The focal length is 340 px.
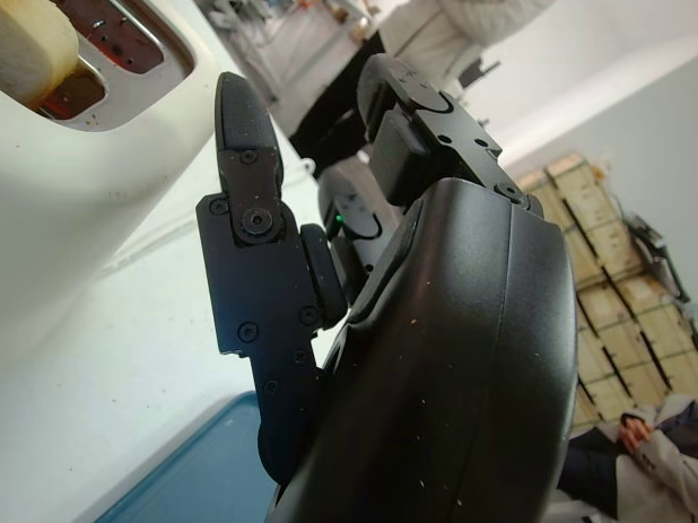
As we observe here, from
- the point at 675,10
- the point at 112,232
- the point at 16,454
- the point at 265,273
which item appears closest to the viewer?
the point at 265,273

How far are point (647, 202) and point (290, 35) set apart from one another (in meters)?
2.828

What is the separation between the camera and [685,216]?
7.853 feet

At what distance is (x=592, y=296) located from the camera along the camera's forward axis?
8.321 ft

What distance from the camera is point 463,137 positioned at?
0.095m

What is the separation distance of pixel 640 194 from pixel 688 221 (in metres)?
0.347

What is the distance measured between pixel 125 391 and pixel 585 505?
1.577 metres

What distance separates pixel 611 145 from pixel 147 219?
3.132 meters

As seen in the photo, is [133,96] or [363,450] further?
[133,96]

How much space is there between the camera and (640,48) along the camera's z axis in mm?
2514

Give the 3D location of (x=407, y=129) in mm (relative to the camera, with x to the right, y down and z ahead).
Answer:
(17, -38, 98)

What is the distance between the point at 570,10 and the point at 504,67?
1.923 ft

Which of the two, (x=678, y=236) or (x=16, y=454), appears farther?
(x=678, y=236)

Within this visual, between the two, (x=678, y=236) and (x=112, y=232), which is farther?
(x=678, y=236)

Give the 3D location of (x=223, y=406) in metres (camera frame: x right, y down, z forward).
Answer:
(-0.092, 0.106, 0.245)

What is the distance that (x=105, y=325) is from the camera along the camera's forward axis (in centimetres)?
20.6

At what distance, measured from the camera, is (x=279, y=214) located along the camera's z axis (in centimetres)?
7.8

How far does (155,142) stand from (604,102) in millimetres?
3248

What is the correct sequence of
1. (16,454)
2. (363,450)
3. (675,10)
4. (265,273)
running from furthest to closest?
(675,10)
(16,454)
(265,273)
(363,450)

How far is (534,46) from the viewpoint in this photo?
2.796 metres

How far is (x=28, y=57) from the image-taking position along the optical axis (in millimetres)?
74

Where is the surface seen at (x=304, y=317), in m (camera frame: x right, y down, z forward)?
(-0.010, 0.012, 0.072)

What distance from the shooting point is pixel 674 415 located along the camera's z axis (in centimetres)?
111.7
